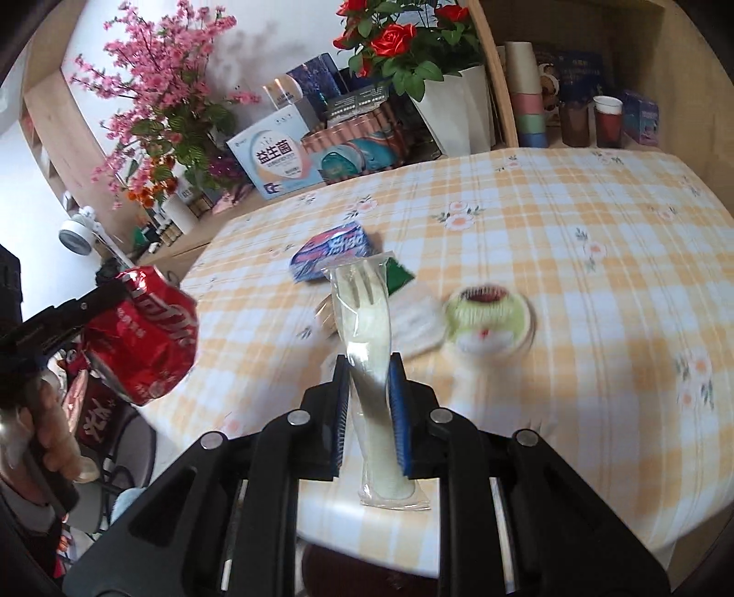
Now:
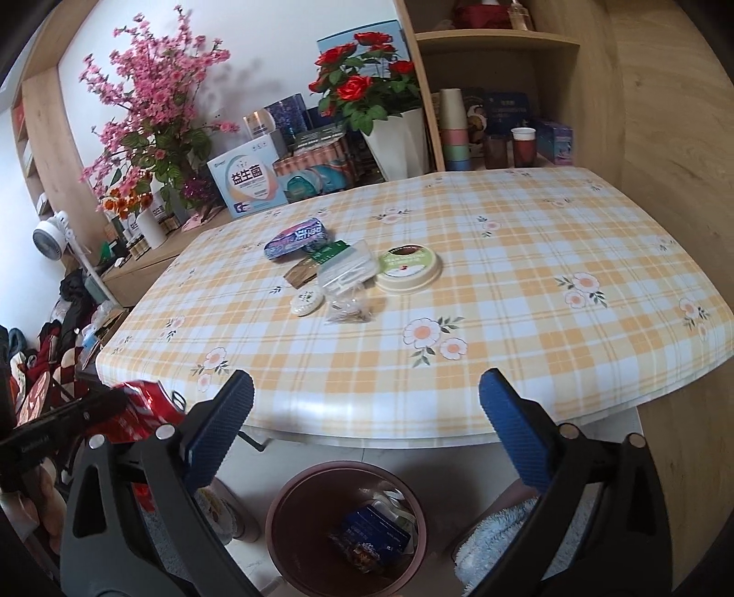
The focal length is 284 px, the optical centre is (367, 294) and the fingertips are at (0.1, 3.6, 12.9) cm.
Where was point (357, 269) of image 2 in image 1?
[415, 325]
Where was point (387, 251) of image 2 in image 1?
[457, 291]
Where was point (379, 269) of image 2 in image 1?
[447, 330]
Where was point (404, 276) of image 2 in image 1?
[486, 351]
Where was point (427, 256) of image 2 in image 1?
[516, 312]
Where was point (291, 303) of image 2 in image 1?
[323, 363]
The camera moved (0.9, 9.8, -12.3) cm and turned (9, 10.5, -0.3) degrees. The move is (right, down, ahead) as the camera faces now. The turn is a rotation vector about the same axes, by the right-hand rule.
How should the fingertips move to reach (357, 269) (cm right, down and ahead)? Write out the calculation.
Match in image 1: (415, 325)
Lens distortion: small
With the camera's turn undone = (415, 325) rotated by (-9, -10.5, 0.3) degrees = (363, 371)
Shift in y = 371 - 269 = 102 px
Pixels from centre = 371 - 294 = 77 px
Depth = (focal length * move down - pixels from centre * move ahead) / shift = (284 * 9.8 - 77 * (-12.3)) / 102 = (2783.2 - (-947.1)) / 102 = 3730.3 / 102 = 36.6 cm
Right of the camera = (x - centre x) * depth / focal length = (357 - 367) * 36.6 / 284 = -1.3 cm
Down from the camera = (y - centre y) * depth / focal length = (269 - 294) * 36.6 / 284 = -3.2 cm
From the fingertips = (right, down, depth) - fingertips = (-1.3, -3.2, 36.6) - (0.1, 3.6, 12.9) = (-1.4, -6.8, 23.7) cm
If I closed now, would that point be between the fingertips? no
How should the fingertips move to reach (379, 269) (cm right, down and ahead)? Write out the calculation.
Match in image 1: (447, 330)
Lens distortion: small
With the camera's turn undone = (447, 330) rotated by (-9, -10.5, 0.3) degrees = (394, 375)
Shift in y = 375 - 269 = 106 px
Pixels from centre = 375 - 294 = 81 px
Depth = (focal length * move down - pixels from centre * move ahead) / shift = (284 * 9.8 - 81 * (-12.3)) / 106 = (2783.2 - (-996.3)) / 106 = 3779.5 / 106 = 35.7 cm
Right of the camera = (x - centre x) * depth / focal length = (379 - 367) * 35.7 / 284 = 1.5 cm
Down from the camera = (y - centre y) * depth / focal length = (269 - 294) * 35.7 / 284 = -3.1 cm
From the fingertips = (right, down, depth) - fingertips = (1.5, -3.1, 35.7) - (0.1, 3.6, 12.9) = (1.4, -6.7, 22.8) cm
If I closed now, would that point be between the fingertips? no
